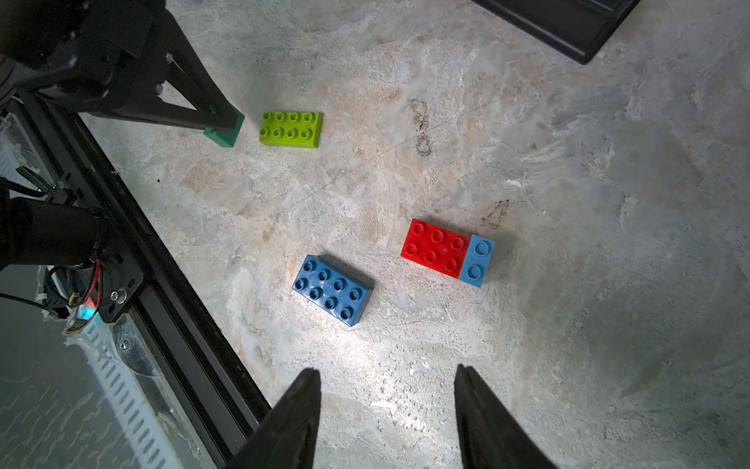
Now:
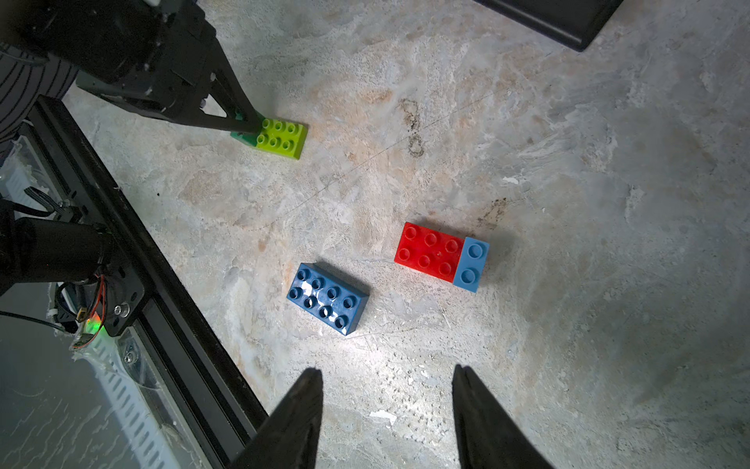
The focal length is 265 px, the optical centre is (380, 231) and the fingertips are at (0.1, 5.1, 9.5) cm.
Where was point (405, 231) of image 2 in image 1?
[412, 228]
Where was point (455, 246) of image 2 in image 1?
[461, 243]
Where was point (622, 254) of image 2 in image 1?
[615, 257]
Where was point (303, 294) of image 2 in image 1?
[308, 285]
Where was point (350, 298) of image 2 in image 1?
[357, 290]
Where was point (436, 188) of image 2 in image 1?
[442, 187]
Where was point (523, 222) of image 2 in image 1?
[525, 223]
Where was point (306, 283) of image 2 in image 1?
[312, 274]
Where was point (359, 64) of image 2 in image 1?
[369, 62]
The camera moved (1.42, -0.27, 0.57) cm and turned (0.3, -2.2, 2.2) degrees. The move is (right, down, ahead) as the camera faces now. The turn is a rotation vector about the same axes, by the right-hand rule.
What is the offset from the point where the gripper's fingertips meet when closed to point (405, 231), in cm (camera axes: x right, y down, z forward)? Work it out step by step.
In image 1: (412, 228)
Lens distortion: small
With the camera's turn undone = (412, 228) rotated by (-0.3, 2.2, -2.2) degrees = (422, 228)
Parallax in x = 422 − 405 = 17 px
Pixels from centre = 422 − 380 = 42 px
Depth = (focal length × move right − pixels from centre × move ahead) ÷ parallax = (265 × 1.42 − 42 × 0.57) ÷ 17 = (376.3 − 23.94) ÷ 17 = 352.36 ÷ 17 = 20.7 cm
Right of the camera = (x − centre x) × depth ÷ focal length = (405 − 380) × 20.7 ÷ 265 = 2.0 cm
Down from the camera = (y − centre y) × depth ÷ focal length = (231 − 231) × 20.7 ÷ 265 = 0.0 cm
From the fingertips = (right, down, depth) − fingertips = (2.0, 0.0, 20.7) − (0.1, 5.1, 9.5) = (1.9, -5.1, 11.2) cm
Between the fingers? no
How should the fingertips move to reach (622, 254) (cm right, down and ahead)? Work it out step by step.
In image 1: (615, 257)
Lens distortion: small
With the camera's turn undone = (615, 257) rotated by (-0.3, 2.2, -2.2) degrees = (635, 250)
Parallax in x = 635 − 622 = 13 px
Pixels from centre = 635 − 380 = 255 px
Depth = (focal length × move right − pixels from centre × move ahead) ÷ parallax = (265 × 1.42 − 255 × 0.57) ÷ 13 = (376.3 − 145.35) ÷ 13 = 230.95 ÷ 13 = 17.8 cm
Right of the camera ≈ 16.3 cm
Down from the camera ≈ 1.4 cm
From the fingertips = (right, down, depth) − fingertips = (16.3, 1.4, 17.8) − (0.1, 5.1, 9.5) = (16.2, -3.7, 8.3) cm
Between the fingers? no
